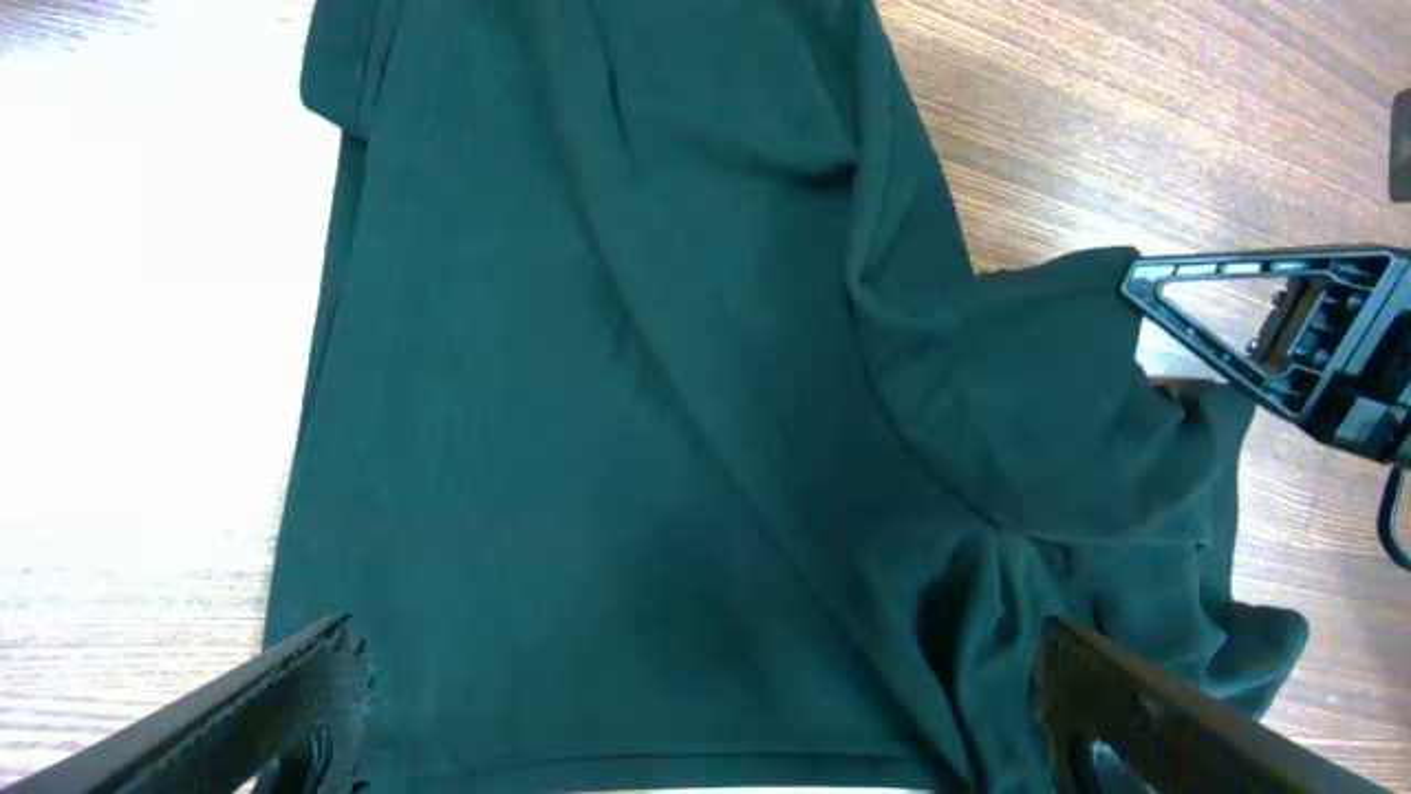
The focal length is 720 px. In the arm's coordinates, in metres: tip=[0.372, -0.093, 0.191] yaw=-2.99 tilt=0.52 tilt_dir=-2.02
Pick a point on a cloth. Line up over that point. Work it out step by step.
Cloth: at (728, 459)
Going straight down, the gripper lands at: (550, 463)
Offset right in the picture ≈ 0.075 m
Offset up in the picture ≈ 0.000 m
Picture right, in the arm's axes = (cos(yaw), sin(yaw)) = (cos(-2.99), sin(-2.99)) = (-0.989, -0.151)
Picture up, in the arm's axes = (-sin(yaw), cos(yaw)) = (0.151, -0.989)
Move = offset right × picture right + offset up × picture up = 0.075 × (-0.989, -0.151) + 0.000 × (0.151, -0.989) = (-0.074, -0.011) m
Goal = tip + move = (0.372, -0.093) + (-0.074, -0.011) = (0.298, -0.104) m
Distance to move = √((-0.074)² + (-0.011)²) = 0.075 m
Lined up before the move (within 0.02 m)? 0.075 ≥ 0.02, so no
